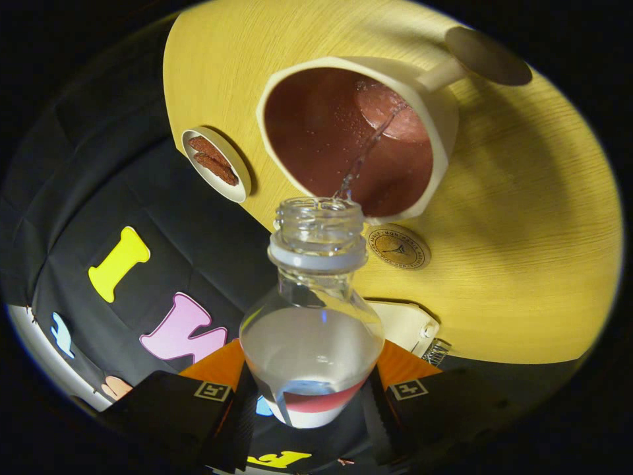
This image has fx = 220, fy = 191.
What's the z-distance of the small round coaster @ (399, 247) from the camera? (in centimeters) Approx. 27.8 cm
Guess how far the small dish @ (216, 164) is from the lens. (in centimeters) Approx. 38.2 cm
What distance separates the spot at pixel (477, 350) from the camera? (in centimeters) Approx. 37.2 cm
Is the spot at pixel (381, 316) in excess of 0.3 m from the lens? Yes
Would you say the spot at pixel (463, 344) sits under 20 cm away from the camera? No
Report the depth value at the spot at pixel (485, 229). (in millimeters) Approx. 167 mm
